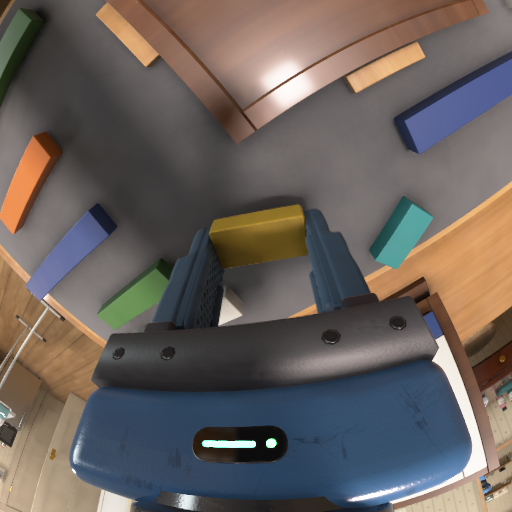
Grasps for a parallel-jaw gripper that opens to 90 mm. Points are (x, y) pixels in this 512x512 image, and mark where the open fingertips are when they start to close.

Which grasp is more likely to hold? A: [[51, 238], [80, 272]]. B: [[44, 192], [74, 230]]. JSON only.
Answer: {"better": "A", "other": "finger_hits_object"}

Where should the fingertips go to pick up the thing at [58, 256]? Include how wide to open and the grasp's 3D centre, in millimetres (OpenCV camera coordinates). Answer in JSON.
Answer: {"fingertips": [[47, 239], [80, 276]], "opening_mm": 48, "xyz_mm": [-179, 2, 195]}

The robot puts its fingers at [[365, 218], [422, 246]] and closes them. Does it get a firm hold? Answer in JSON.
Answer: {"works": true}

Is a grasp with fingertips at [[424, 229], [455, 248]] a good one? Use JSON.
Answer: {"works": false, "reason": "misses"}

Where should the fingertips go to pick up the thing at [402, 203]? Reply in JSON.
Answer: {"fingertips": [[364, 219], [423, 242]]}

